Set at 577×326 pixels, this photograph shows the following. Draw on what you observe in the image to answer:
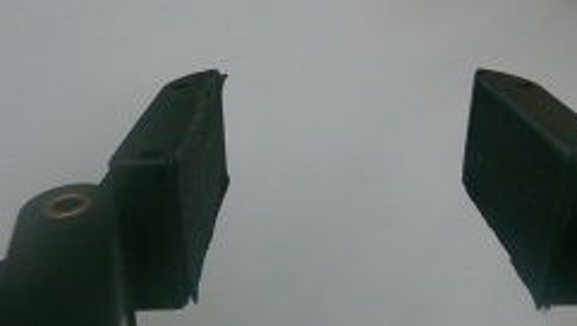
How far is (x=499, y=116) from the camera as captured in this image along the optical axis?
9.4 cm

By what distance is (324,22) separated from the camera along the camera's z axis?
285mm

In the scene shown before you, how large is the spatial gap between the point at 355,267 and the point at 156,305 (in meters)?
0.121

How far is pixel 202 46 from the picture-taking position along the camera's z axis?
0.260 meters

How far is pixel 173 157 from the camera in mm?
79

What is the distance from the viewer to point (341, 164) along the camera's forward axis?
22.5 cm

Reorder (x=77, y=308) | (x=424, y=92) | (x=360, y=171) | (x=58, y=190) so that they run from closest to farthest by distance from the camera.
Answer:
(x=77, y=308)
(x=58, y=190)
(x=360, y=171)
(x=424, y=92)

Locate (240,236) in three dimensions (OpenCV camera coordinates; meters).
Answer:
(-0.018, 0.027, 0.198)

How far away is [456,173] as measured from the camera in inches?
9.07

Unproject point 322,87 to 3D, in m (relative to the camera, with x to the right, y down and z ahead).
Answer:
(0.017, -0.037, 0.253)

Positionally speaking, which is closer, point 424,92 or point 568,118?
point 568,118

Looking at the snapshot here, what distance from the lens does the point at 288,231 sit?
0.201 metres

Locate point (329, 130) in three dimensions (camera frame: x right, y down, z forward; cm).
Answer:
(1.9, -1.5, 23.6)

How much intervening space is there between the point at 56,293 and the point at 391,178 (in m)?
0.177

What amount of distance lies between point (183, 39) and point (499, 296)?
186 millimetres

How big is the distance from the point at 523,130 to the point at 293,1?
0.228 meters

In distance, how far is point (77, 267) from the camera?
0.065 m

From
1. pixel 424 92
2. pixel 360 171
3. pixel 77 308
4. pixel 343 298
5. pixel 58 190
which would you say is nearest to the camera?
pixel 77 308

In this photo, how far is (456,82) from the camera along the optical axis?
269mm

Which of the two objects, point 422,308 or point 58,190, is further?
point 422,308

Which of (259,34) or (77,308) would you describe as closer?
(77,308)

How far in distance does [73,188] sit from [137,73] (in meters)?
0.173

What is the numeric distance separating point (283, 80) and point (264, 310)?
0.116 meters
